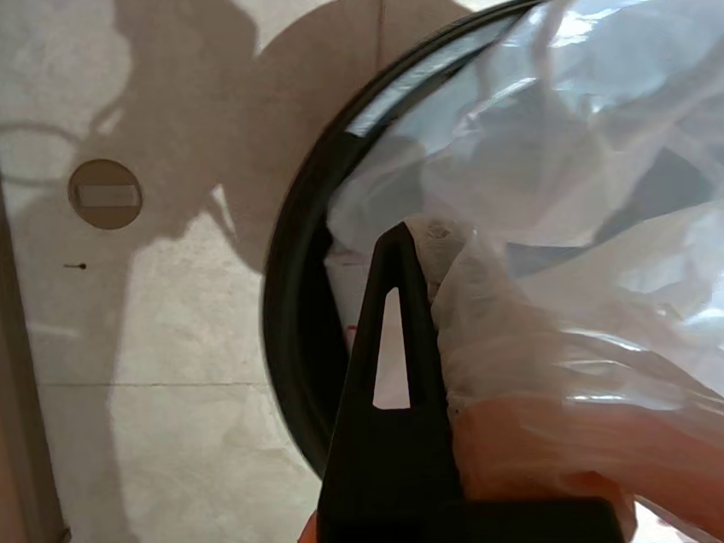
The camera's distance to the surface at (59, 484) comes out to 55.4 cm.
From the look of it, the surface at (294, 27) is 39.4 cm from the camera.
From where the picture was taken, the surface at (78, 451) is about 53.0 cm away.
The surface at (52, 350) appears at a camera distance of 46.7 cm.
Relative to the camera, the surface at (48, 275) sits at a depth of 44.0 cm.
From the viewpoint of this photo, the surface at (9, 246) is 42.6 cm away.
